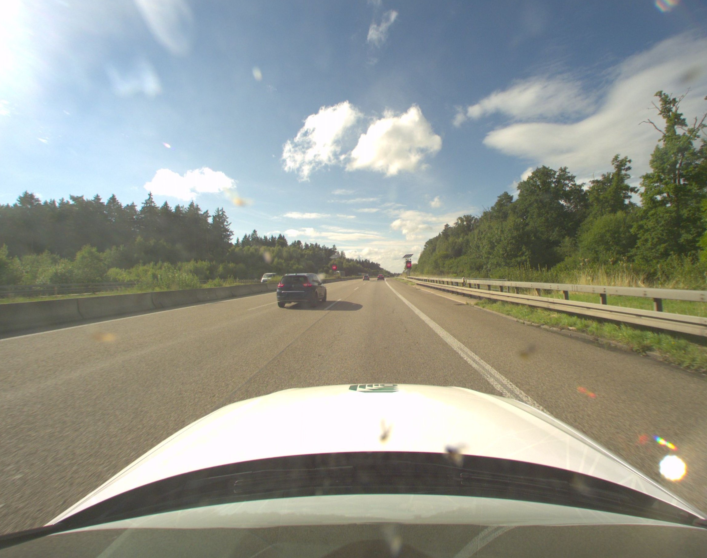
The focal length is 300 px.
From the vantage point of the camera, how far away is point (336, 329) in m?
8.54

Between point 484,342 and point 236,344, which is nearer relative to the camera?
point 484,342

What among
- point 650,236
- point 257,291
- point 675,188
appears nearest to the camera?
point 257,291

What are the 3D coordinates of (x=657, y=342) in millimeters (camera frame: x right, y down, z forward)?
(5758, 1183, 5336)

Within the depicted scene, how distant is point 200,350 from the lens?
640cm

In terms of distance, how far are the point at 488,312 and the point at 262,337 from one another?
8373mm

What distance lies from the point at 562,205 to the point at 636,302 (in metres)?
75.4

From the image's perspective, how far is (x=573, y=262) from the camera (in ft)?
141

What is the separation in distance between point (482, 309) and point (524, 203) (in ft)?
252

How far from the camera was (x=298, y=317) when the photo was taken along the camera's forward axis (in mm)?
11177

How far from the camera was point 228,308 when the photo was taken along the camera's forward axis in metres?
14.7

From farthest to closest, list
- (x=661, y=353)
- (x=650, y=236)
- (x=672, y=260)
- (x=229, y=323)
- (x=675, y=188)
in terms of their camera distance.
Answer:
1. (x=650, y=236)
2. (x=675, y=188)
3. (x=672, y=260)
4. (x=229, y=323)
5. (x=661, y=353)

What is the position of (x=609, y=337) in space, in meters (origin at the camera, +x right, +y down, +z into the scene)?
(5.63, 1.26, 6.24)

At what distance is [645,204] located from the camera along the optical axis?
37.8 m

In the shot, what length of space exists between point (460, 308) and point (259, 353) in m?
9.37

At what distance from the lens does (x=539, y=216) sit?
70.6m

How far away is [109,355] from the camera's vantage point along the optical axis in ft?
20.7

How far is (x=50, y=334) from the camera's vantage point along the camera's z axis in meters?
8.88

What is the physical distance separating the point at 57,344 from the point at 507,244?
5788cm

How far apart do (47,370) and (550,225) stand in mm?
83887

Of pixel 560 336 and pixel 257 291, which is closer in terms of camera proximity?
pixel 560 336

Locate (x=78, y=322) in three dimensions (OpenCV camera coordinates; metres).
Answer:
(-9.54, 1.50, 10.93)

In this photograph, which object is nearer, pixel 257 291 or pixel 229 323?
pixel 229 323
